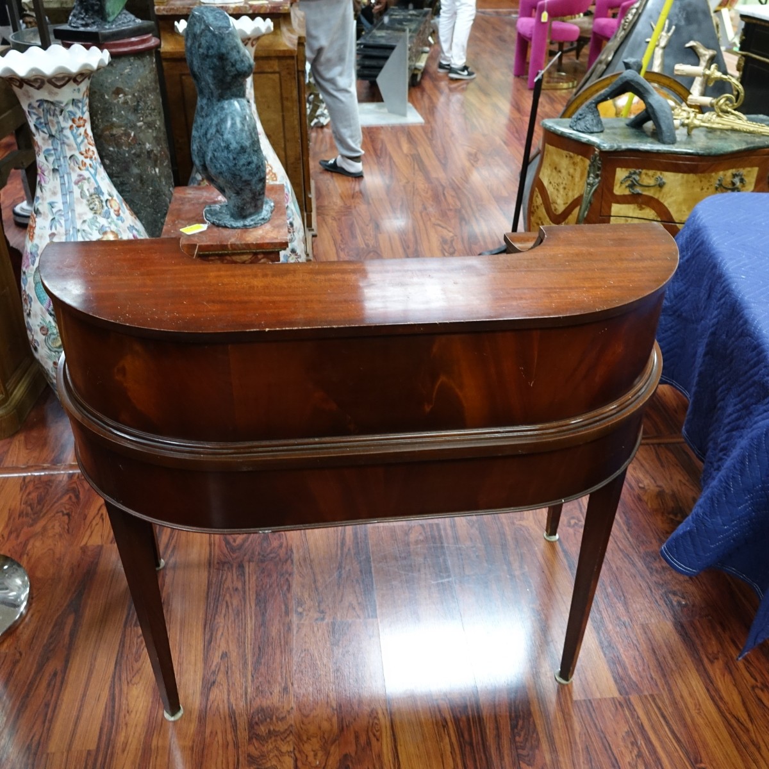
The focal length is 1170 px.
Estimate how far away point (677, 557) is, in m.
2.477
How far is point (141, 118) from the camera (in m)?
3.336
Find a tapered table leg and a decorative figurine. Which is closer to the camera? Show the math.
Tapered table leg: pixel (589, 569), depth ≈ 236.5 cm
Decorative figurine: pixel (224, 120), depth ≈ 261.6 cm
Compare the depths: 236.5 < 261.6
Closer: tapered table leg
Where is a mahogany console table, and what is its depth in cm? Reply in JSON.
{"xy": [354, 389], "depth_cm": 200.5}
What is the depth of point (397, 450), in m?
2.051
